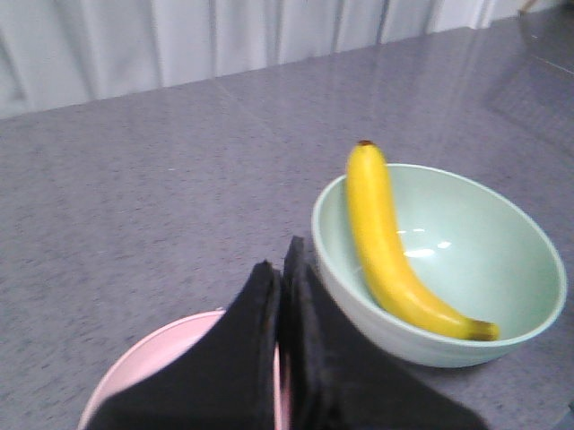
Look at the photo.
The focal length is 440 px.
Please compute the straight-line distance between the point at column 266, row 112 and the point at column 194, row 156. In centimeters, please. 15.7 cm
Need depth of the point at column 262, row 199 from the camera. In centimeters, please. 52.2 cm
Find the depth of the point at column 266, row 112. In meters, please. 0.679 m
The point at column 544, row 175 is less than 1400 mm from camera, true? yep
